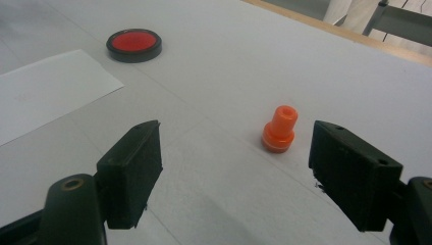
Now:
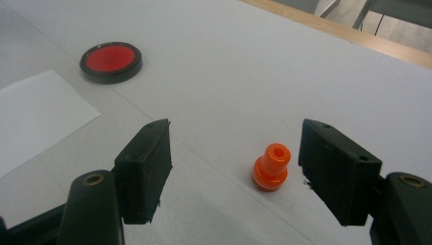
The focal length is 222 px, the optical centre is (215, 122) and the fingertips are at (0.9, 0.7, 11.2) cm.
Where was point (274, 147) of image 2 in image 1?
[283, 108]
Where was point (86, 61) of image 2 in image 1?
[112, 42]
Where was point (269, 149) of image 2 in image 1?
[278, 110]
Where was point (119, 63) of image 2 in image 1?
[142, 45]
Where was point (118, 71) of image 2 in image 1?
[141, 52]
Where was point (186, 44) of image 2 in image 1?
[203, 35]
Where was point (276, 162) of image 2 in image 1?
[285, 120]
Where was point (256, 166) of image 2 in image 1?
[265, 130]
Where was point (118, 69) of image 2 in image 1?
[141, 50]
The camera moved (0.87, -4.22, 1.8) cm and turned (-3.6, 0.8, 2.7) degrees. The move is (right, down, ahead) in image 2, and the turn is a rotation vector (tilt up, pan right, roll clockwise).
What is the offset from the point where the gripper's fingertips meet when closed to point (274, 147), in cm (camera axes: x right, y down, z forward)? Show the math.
In image 1: (283, 108)
Lens distortion: small
Without the rotation = (283, 108) rotated by (3.6, -0.8, -2.7) degrees = (279, 91)
Disparity in y = 91 − 147 = -56 px
Pixels from centre = 91 − 122 = -31 px
Depth = (focal length × move down − pixels from centre × move ahead) / disparity = (222 × (-4.22) − (-31) × 1.8) / (-56) = (-936.84 − (-55.8)) / (-56) = -881.04 / (-56) = 15.7 cm
Right of the camera = (x − centre x) × depth / focal length = (274 − 215) × 15.7 / 222 = 4.2 cm
Down from the camera = (y − centre y) × depth / focal length = (147 − 122) × 15.7 / 222 = 1.8 cm
Offset = (right, down, depth) − fingertips = (4.2, 1.8, 15.7) − (0.9, 0.7, 11.2) = (3.3, 1.1, 4.5) cm
Between the fingers? no
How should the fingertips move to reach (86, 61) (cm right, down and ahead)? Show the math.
In image 1: (112, 42)
Lens distortion: small
Without the rotation = (112, 42) rotated by (3.6, -0.8, -2.7) degrees = (101, 30)
Disparity in y = 30 − 61 = -31 px
Pixels from centre = 30 − 122 = -92 px
Depth = (focal length × move down − pixels from centre × move ahead) / disparity = (222 × (-4.22) − (-92) × 1.8) / (-31) = (-936.84 − (-165.6)) / (-31) = -771.24 / (-31) = 24.9 cm
Right of the camera ≈ -14.7 cm
Down from the camera ≈ -6.8 cm
Offset = (right, down, depth) − fingertips = (-14.7, -6.8, 24.9) − (0.9, 0.7, 11.2) = (-15.6, -7.5, 13.7) cm
Between the fingers? no
